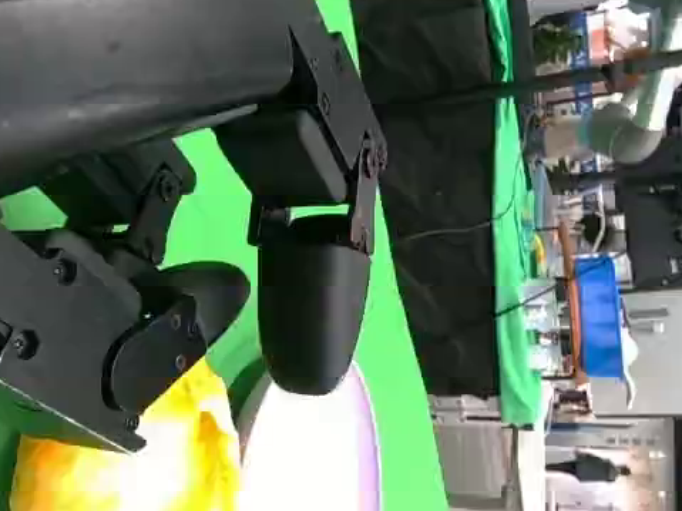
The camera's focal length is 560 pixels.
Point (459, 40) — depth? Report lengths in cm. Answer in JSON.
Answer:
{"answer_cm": 88.8}
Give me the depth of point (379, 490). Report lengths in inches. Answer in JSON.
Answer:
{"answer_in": 16.2}
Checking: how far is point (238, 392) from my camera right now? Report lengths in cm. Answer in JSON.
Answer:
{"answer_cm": 29.1}
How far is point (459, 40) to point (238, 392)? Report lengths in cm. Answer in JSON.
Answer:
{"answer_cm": 76.3}
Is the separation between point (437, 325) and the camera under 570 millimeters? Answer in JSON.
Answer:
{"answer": false}
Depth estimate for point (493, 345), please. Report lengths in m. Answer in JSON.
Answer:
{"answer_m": 1.121}
